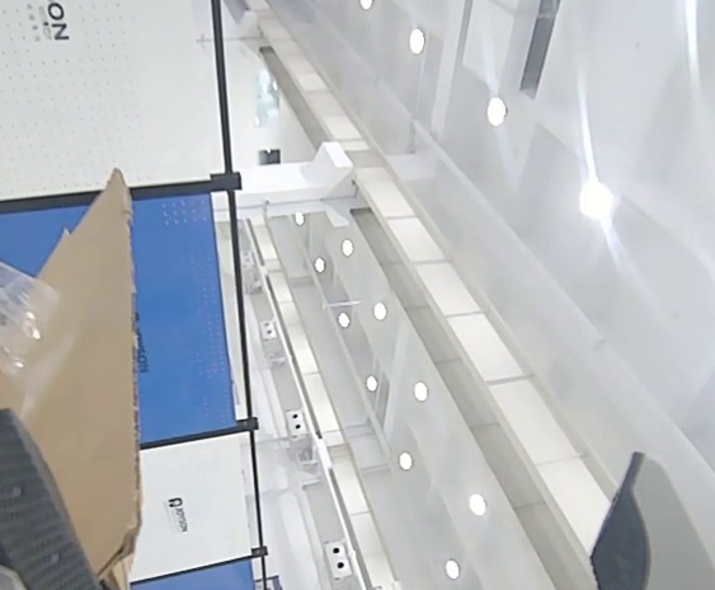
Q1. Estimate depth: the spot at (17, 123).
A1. about 222.1 centimeters

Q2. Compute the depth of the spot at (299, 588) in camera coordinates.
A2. about 733.2 centimeters

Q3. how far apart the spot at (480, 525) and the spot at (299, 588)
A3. about 277.9 centimeters

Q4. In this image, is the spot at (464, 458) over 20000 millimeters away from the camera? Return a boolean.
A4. false

